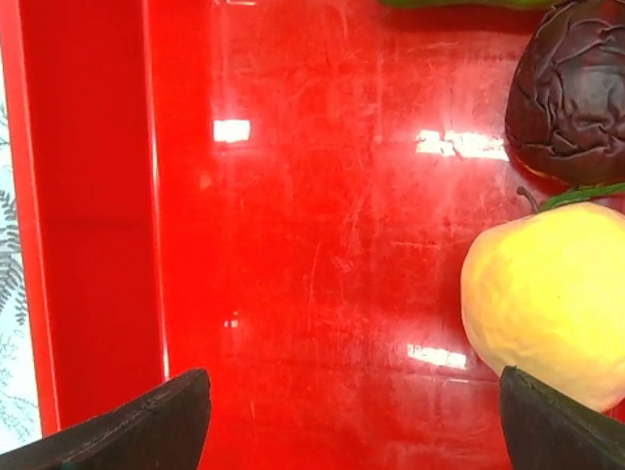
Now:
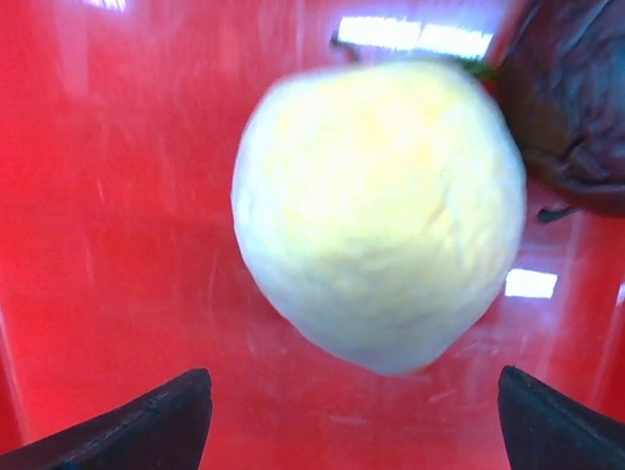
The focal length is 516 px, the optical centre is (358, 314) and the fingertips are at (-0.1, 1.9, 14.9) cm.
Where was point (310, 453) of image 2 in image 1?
[385, 412]
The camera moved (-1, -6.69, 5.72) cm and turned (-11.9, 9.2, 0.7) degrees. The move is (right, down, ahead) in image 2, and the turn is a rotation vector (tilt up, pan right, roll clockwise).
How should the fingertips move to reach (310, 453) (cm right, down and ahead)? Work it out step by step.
Match in image 1: (385, 412)
Lens distortion: small
With the camera's turn undone = (385, 412) rotated by (11.9, -9.2, -0.7) degrees = (302, 304)
Disparity in y = 304 - 453 = -149 px
Pixels from centre = 304 - 314 = -10 px
Depth = (focal length · move down - pixels from centre · move ahead) / disparity = (516 · (-6.69) - (-10) · 5.72) / (-149) = (-3452.04 - (-57.2)) / (-149) = -3394.84 / (-149) = 22.8 cm
Right of the camera = (x - centre x) · depth / focal length = (310 - 358) · 22.8 / 516 = -2.1 cm
Down from the camera = (y - centre y) · depth / focal length = (453 - 314) · 22.8 / 516 = 6.1 cm
From the fingertips = (right, down, depth) - fingertips = (-2.1, 6.1, 22.8) - (-0.1, 1.9, 14.9) = (-2.0, 4.2, 7.9) cm
Would closing now pinch that exact spot? no
